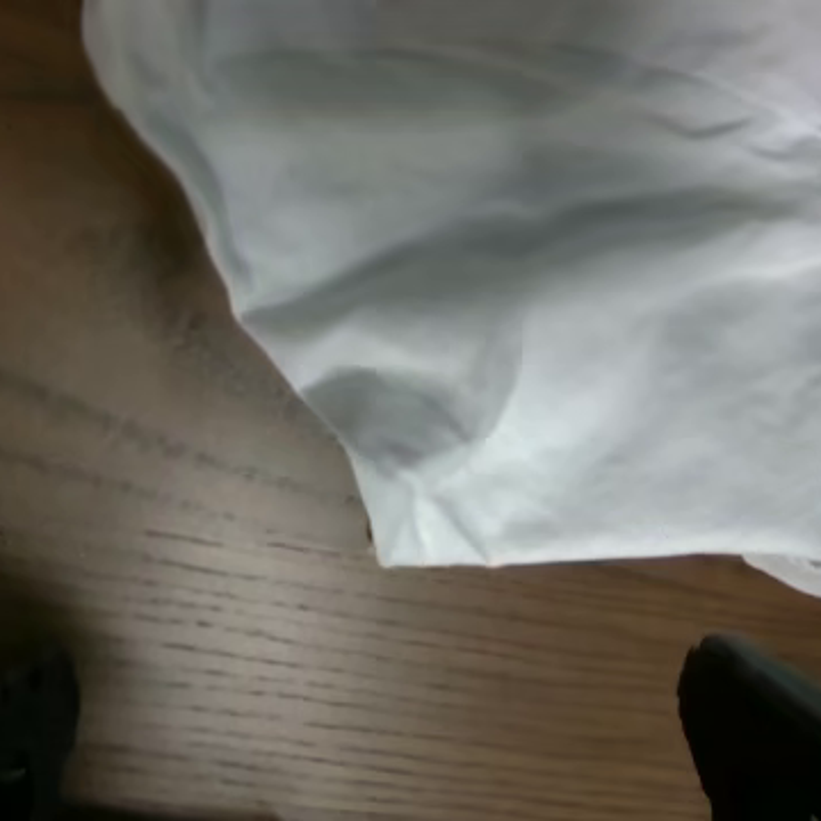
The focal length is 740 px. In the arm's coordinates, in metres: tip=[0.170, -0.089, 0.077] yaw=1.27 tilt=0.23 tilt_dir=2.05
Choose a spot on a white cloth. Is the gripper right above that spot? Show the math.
White cloth: pixel (657, 252)
Spot straight below the gripper: (318, 439)
Offset right in the picture ≈ 0.080 m
Offset up in the picture ≈ 0.046 m
Picture right, in the arm's axes = (cos(yaw), sin(yaw)) = (cos(1.27), sin(1.27)) = (0.296, 0.955)
Picture up, in the arm's axes = (-sin(yaw), cos(yaw)) = (-0.955, 0.296)
Move = offset right × picture right + offset up × picture up = 0.080 × (0.296, 0.955) + 0.046 × (-0.955, 0.296) = (-0.020, 0.090) m
Goal = tip + move = (0.170, -0.089) + (-0.020, 0.090) = (0.150, 0.001) m
Length of the move = √((-0.020)² + 0.090²) = 0.092 m
Lined up (within 0.02 m)? 0.092 ≥ 0.02, so no
